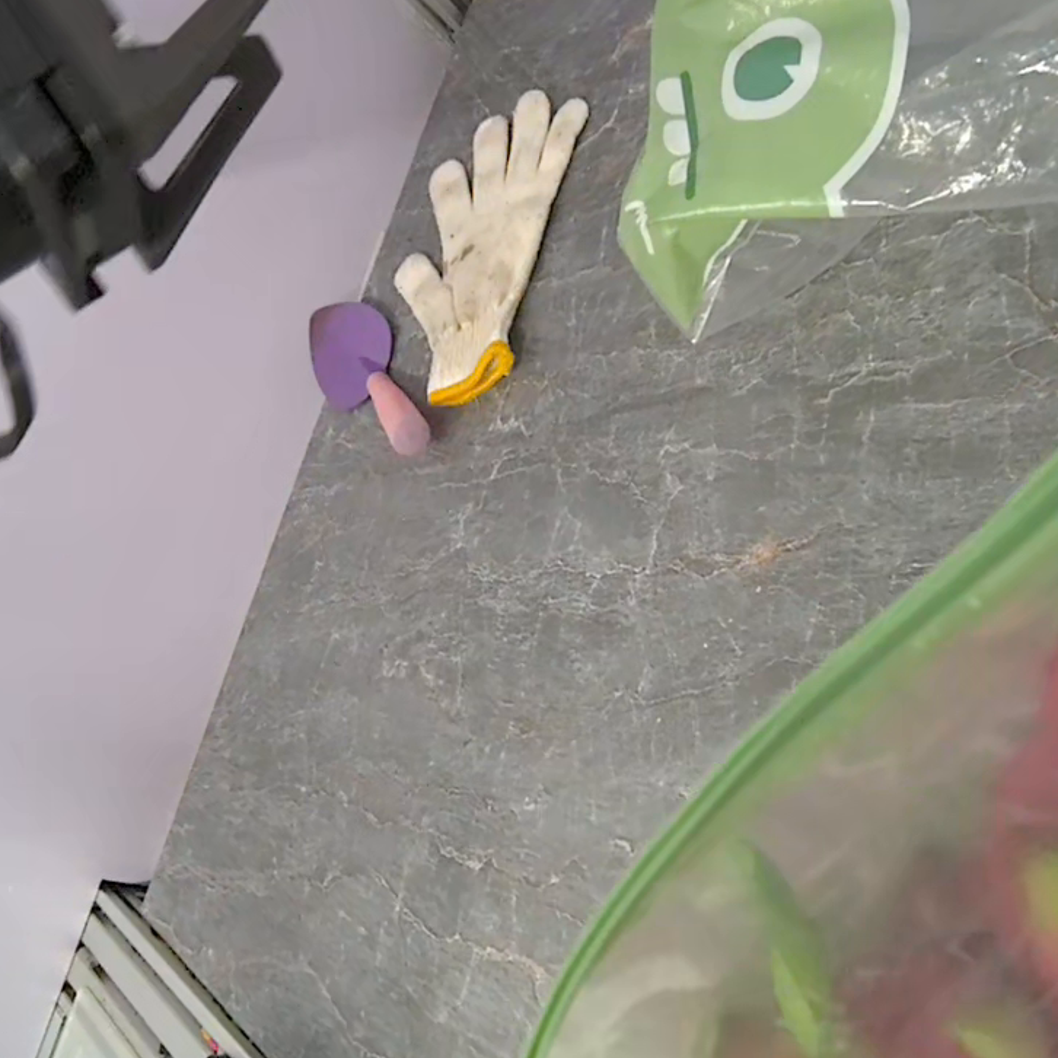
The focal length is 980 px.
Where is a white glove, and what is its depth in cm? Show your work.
Position in the image: (497, 213)
Opposite edges: (429, 401), (520, 98)
Span in pixels = sqrt((520 - 429)^2 + (401 - 98)^2) = 316 px
Physical span ≈ 20.9 cm
Depth = focal length * physical span / span in pixels = 980 * 20.9 / 316 = 64.8 cm
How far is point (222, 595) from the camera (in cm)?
76.6
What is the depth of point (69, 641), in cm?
70.5
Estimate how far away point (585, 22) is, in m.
0.654
